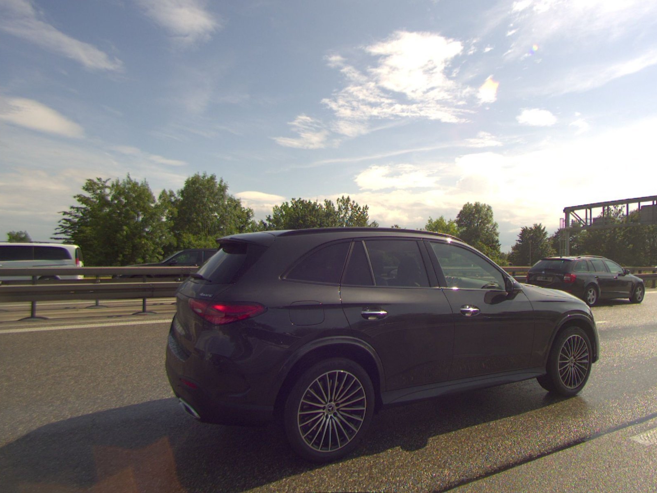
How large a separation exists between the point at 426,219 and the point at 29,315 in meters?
58.0

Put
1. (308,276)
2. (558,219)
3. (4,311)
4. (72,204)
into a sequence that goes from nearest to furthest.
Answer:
(308,276) < (4,311) < (72,204) < (558,219)

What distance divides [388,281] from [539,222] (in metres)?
70.8

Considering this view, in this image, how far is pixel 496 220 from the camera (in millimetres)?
51101

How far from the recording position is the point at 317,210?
37.6 m

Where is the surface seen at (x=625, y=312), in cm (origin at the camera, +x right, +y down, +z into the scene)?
(742, 159, 965)

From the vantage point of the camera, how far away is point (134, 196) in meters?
32.7

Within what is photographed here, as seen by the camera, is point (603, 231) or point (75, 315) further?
point (603, 231)

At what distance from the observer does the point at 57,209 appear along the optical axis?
1525 inches

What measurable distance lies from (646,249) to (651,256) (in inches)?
55.6

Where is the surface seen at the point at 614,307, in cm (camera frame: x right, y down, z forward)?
(777, 160, 1051)

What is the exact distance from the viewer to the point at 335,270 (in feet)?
14.0

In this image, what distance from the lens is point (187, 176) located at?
40.1m

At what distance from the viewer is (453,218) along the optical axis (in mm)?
52205

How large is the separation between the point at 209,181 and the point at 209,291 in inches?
1475

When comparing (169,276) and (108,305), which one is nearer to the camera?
(169,276)

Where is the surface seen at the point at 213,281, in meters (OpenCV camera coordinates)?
(-0.75, 0.22, 2.69)

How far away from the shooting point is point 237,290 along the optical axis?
2.58m

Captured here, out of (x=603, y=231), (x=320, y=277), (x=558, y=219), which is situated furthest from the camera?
(x=603, y=231)

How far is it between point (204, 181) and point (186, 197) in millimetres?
2177

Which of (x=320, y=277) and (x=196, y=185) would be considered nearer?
(x=320, y=277)

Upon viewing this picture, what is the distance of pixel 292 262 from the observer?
2964mm

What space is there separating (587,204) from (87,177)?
5565 cm
